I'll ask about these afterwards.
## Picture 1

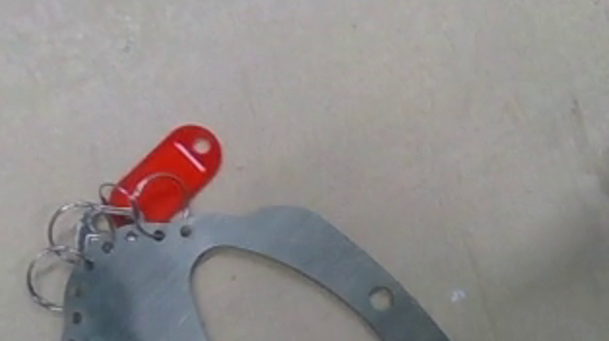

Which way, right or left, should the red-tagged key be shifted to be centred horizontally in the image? Right.
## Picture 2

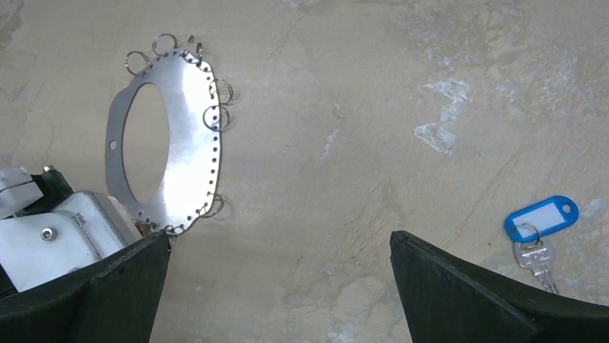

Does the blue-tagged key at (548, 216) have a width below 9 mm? No.
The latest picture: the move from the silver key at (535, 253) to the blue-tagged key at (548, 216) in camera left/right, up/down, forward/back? Right: 8 mm; up: 26 mm; back: 1 mm.
